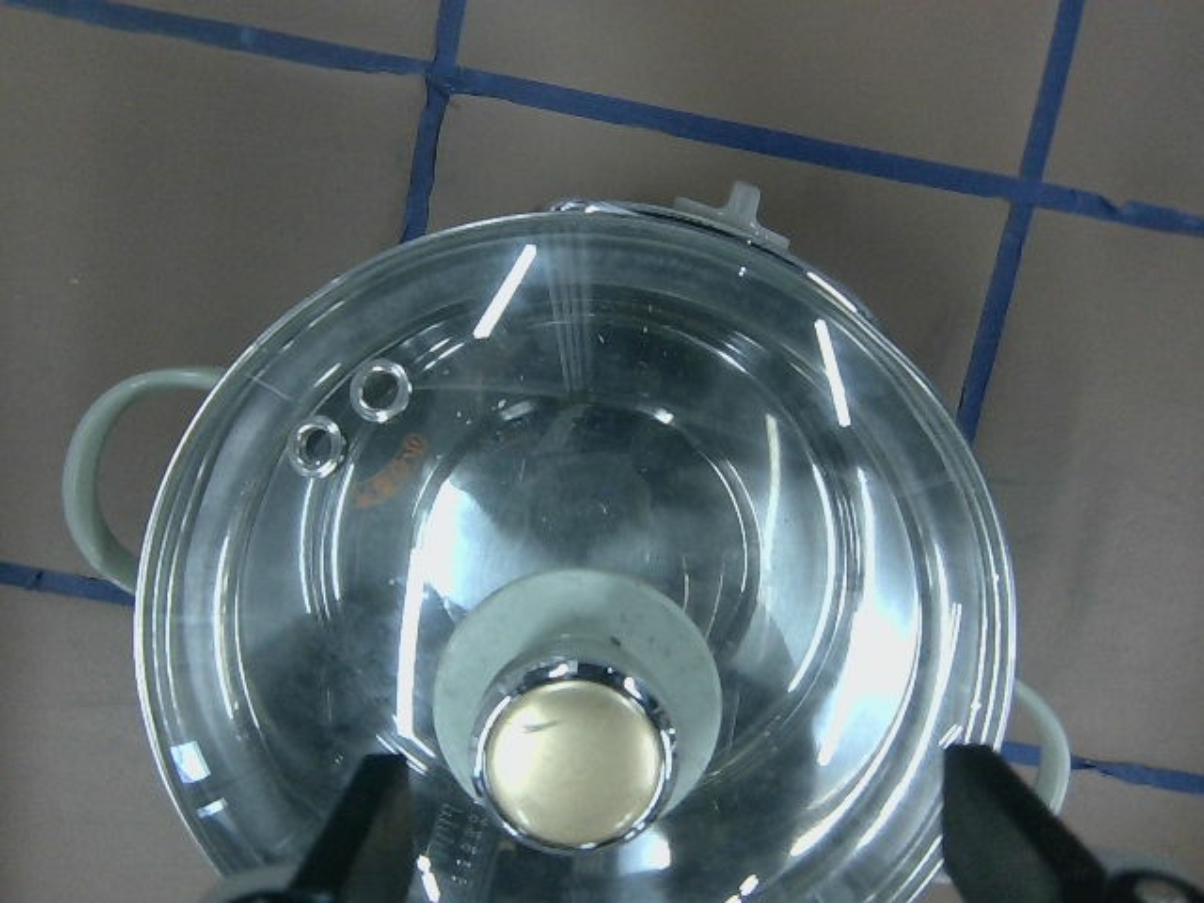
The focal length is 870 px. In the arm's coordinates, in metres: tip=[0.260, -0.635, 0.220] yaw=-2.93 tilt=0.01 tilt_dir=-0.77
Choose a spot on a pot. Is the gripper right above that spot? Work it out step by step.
Pot: pixel (574, 631)
Going straight down, the gripper lands at: (665, 723)
Offset right in the picture ≈ -0.019 m
Offset up in the picture ≈ 0.014 m
Picture right, in the arm's axes = (cos(yaw), sin(yaw)) = (cos(-2.93), sin(-2.93)) = (-0.978, -0.210)
Picture up, in the arm's axes = (-sin(yaw), cos(yaw)) = (0.210, -0.978)
Move = offset right × picture right + offset up × picture up = -0.019 × (-0.978, -0.210) + 0.014 × (0.210, -0.978) = (0.022, -0.010) m
Goal = tip + move = (0.260, -0.635) + (0.022, -0.010) = (0.282, -0.645) m
Distance to move = √(0.022² + (-0.010)²) = 0.024 m
Lined up (within 0.02 m)? 0.024 ≥ 0.02, so no
